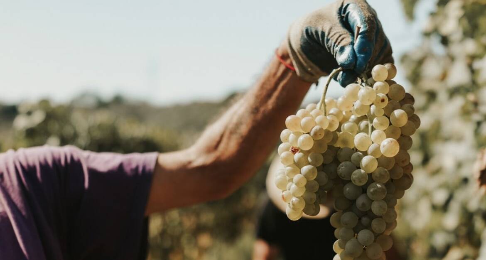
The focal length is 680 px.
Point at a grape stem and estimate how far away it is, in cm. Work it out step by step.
Pixel: (325, 90)
Opposite edges: (320, 108), (339, 67)
Size in the image = √((339 − 320)² + (108 − 67)²) = 45 px
Actual size ≈ 6.2 cm
Distance from the camera = focal length × actual size / size in the image = 680 × 6.2 / 45 = 93.7 cm
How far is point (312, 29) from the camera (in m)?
0.997
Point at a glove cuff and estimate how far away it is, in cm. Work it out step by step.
Pixel: (301, 59)
Opposite edges: (288, 29), (314, 82)
Size in the image = √((314 − 288)² + (82 − 29)²) = 59 px
Actual size ≈ 9.2 cm
Distance from the camera = focal length × actual size / size in the image = 680 × 9.2 / 59 = 106.0 cm
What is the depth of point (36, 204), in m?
1.095
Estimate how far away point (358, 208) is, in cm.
87.1
